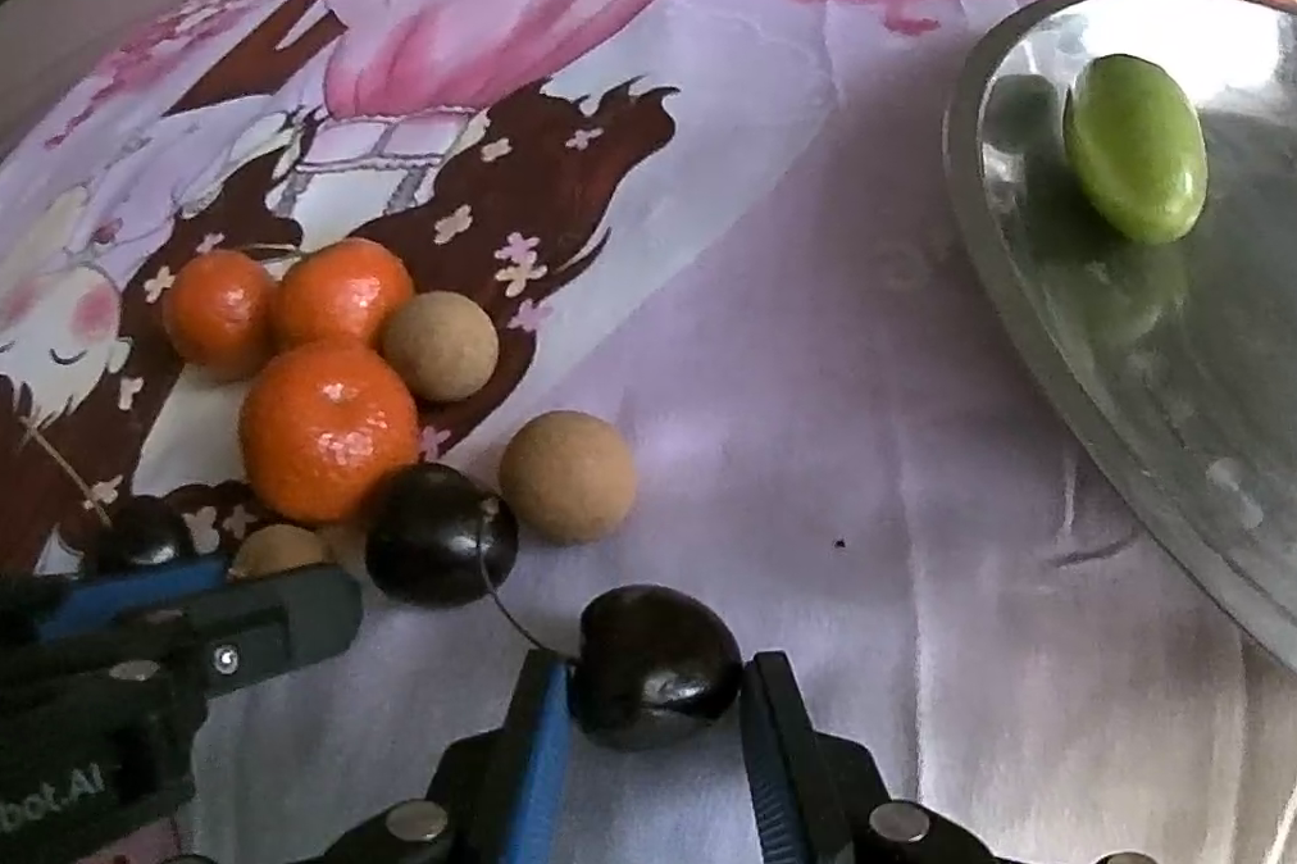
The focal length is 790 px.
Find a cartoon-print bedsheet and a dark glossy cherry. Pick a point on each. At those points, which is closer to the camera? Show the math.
Cartoon-print bedsheet: pixel (656, 132), depth ≈ 21.1 cm
Dark glossy cherry: pixel (656, 664), depth ≈ 12.0 cm
Depths: 12.0 < 21.1
Closer to the camera: dark glossy cherry
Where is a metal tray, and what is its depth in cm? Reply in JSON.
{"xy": [1275, 381], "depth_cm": 13.8}
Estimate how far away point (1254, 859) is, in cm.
9.4
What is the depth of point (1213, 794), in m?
0.103
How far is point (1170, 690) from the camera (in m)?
0.114
